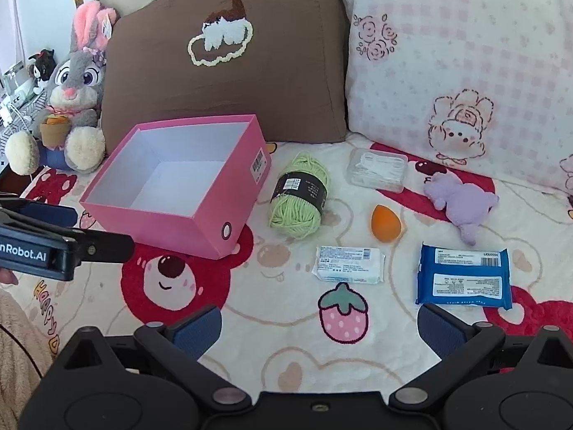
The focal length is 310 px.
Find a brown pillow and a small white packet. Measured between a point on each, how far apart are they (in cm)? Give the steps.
Brown pillow: at (282, 3), depth ≈ 37.6 cm
Small white packet: at (353, 265), depth ≈ 38.8 cm
Gap in the image plane ≈ 41.1 cm
Depth gap = 38.8 - 37.6 = 1.2 cm
Total distance = √(gap in the image plane² + depth gap²) = √(41.1² + 1.2²) = 41.1 cm
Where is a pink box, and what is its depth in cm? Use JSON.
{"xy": [181, 184], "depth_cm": 54.6}
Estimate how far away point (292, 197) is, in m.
0.398
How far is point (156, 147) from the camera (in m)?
0.562
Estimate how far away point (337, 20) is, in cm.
41.2
